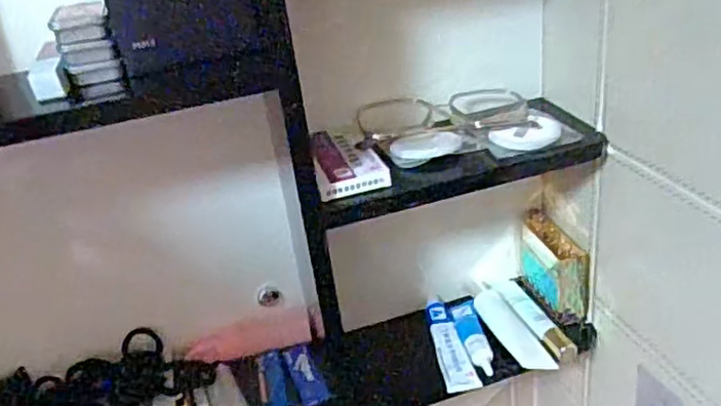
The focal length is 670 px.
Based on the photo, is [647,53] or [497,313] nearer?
[647,53]

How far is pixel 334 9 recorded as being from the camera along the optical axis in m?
0.588

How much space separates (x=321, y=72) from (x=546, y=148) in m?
0.222

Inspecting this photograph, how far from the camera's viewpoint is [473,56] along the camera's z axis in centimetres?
60.4

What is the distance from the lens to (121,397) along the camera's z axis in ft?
1.803

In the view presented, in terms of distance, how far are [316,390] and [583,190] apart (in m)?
0.282

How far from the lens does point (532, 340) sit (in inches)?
22.95

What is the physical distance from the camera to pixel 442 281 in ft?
2.215

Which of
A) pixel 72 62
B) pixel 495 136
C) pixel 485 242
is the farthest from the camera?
pixel 485 242

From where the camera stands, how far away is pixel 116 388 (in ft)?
1.814

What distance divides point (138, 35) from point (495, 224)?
0.388 meters

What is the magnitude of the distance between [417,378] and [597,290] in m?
0.182

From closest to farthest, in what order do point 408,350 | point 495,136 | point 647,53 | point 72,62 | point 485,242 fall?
point 72,62, point 647,53, point 495,136, point 408,350, point 485,242

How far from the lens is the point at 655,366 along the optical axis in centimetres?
53.2

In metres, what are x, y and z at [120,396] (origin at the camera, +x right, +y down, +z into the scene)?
(-0.193, 0.156, 0.550)

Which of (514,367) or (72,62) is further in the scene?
(514,367)

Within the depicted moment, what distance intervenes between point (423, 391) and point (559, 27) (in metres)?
0.324

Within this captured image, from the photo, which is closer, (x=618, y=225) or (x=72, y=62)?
(x=72, y=62)

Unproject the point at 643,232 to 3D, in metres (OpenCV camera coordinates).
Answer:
(0.217, 0.022, 0.500)

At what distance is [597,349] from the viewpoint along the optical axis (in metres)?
0.618

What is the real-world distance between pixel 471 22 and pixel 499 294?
0.845ft

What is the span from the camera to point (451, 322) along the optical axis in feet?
2.038

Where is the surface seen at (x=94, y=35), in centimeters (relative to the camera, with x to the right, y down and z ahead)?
(-15.9, -10.1, 41.3)
